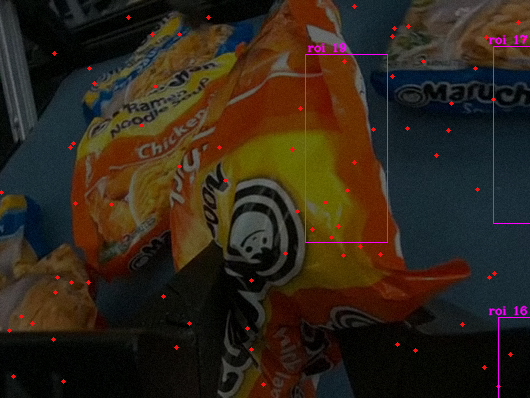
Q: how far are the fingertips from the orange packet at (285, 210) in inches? 1.6 in
